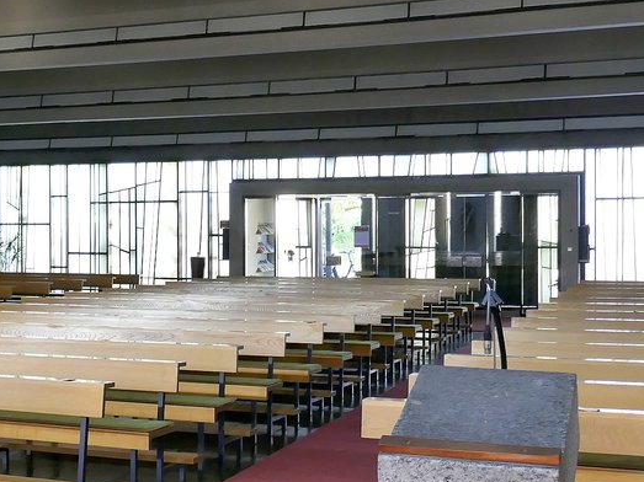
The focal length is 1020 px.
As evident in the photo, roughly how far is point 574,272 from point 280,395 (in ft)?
35.6

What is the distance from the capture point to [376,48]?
14258 millimetres

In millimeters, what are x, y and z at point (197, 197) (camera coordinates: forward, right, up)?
(19786, -2445, 853)

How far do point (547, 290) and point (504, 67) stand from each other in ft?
18.1

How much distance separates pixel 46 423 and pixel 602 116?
14015 millimetres

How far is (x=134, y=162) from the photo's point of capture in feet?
65.3

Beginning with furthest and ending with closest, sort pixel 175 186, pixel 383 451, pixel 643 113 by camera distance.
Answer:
pixel 175 186, pixel 643 113, pixel 383 451

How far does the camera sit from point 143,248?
65.6 ft

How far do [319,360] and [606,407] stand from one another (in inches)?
132

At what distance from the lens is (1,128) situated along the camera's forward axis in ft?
65.5

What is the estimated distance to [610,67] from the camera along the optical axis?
13773mm

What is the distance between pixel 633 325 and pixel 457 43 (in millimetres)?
7461

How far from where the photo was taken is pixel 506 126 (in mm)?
17827

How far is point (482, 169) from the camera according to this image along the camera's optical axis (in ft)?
60.1

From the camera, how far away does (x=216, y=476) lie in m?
5.47

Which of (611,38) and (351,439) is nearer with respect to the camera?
(351,439)

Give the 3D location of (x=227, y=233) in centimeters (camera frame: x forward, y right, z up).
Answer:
(1917, -181, 15)

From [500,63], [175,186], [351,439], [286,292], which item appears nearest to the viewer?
[351,439]

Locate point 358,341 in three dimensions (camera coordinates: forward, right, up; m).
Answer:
(8.88, 0.31, -0.87)

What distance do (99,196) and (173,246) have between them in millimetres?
1851

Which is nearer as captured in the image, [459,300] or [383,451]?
[383,451]

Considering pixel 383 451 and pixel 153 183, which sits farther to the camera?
pixel 153 183

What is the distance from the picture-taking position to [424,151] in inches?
721
